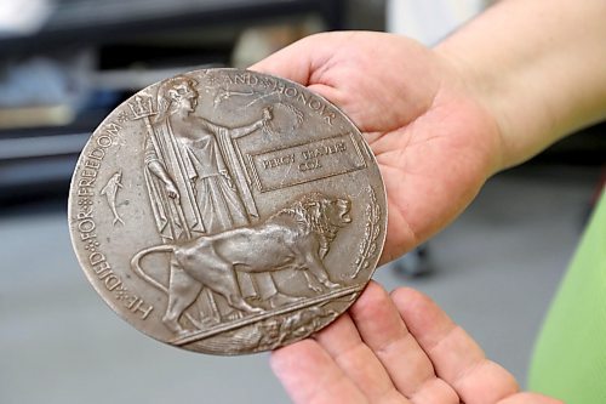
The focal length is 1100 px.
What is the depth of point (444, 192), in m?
0.446
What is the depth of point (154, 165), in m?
0.421
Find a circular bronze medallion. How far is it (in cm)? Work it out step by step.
Pixel: (227, 212)
Opposite edges: (69, 203), (384, 220)
Size in the image = √((384 − 69)² + (220 − 203)²) = 315 px
Actual size ≈ 12.0 cm
Depth = focal length × actual size / size in the image = 1100 × 12.0 / 315 = 41.9 cm
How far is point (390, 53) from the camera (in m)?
0.464
